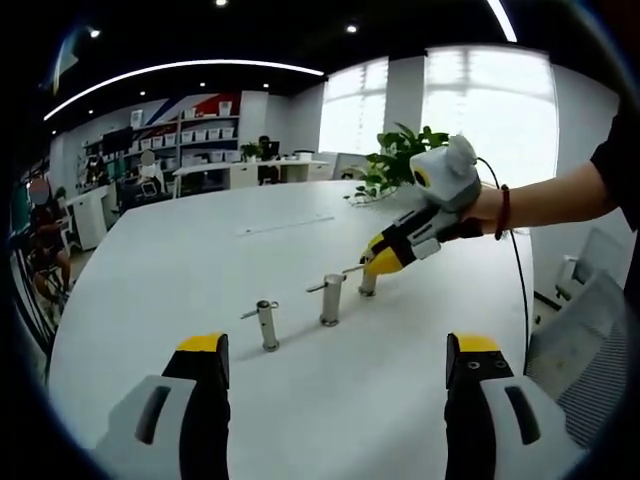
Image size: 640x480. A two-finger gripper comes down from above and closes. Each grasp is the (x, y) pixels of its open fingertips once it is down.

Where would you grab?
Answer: [[291, 305], [357, 294]]

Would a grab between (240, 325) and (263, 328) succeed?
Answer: No

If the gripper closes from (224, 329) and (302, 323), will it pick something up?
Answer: Yes

